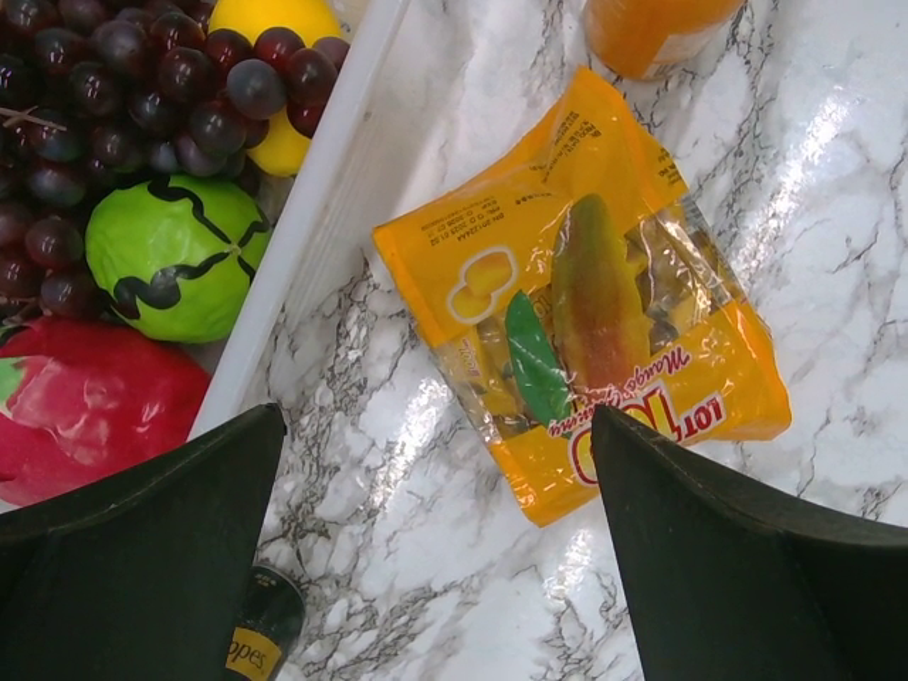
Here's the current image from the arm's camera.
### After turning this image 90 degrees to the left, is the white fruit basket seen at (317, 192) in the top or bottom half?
Bottom.

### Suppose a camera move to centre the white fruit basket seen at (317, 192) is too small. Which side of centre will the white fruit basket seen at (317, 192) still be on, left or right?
Left.

